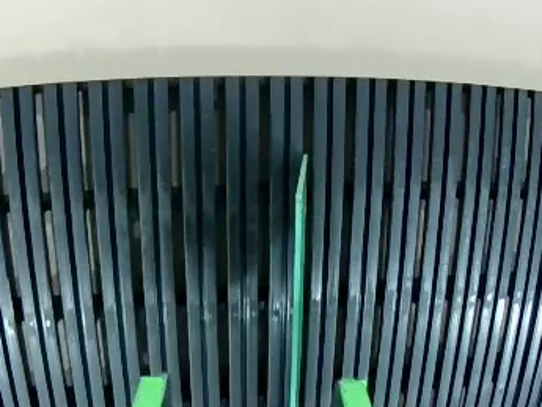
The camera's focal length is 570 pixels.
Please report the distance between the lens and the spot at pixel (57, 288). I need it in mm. 205 mm
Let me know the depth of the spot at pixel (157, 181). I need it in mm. 199 mm
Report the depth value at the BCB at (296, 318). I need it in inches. 8.5 in
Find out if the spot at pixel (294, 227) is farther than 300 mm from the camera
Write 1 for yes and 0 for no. 0
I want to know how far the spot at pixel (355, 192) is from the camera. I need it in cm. 21.1 cm
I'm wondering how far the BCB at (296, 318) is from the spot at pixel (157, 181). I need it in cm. 7.4 cm
